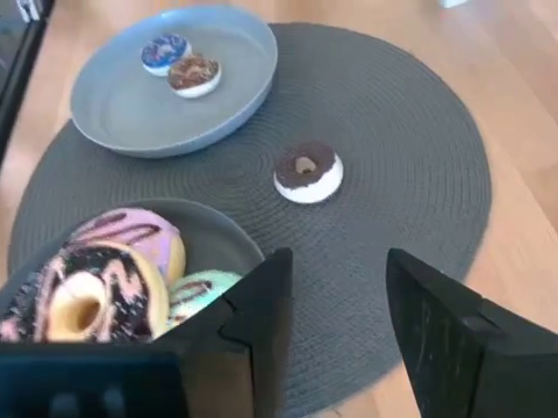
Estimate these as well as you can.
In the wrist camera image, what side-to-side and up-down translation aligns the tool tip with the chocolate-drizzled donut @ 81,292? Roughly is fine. 5 inches to the left and 2 inches down should do it.
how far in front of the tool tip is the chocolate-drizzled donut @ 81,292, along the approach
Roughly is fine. Roughly 3 inches ahead of the tips.
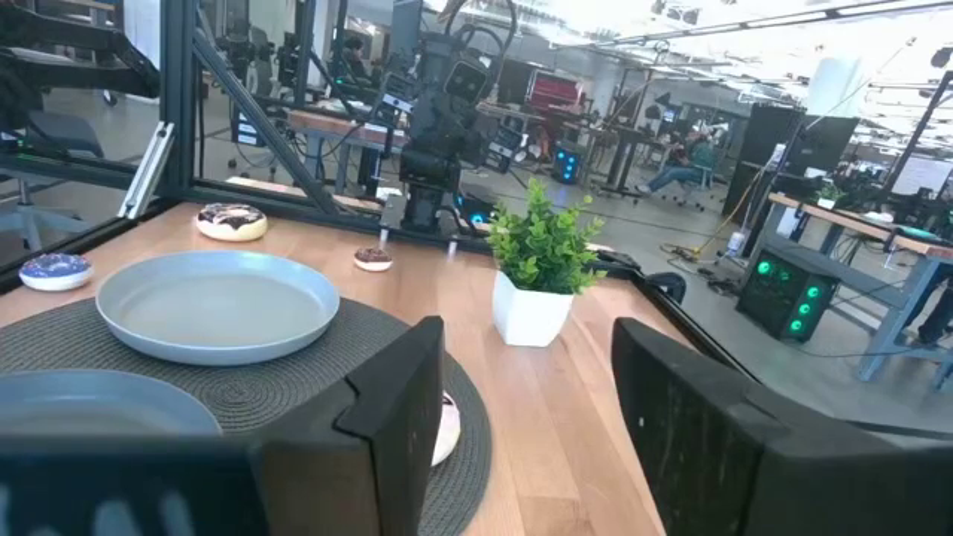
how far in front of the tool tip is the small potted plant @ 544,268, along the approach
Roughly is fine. Roughly 14 inches ahead of the tips.
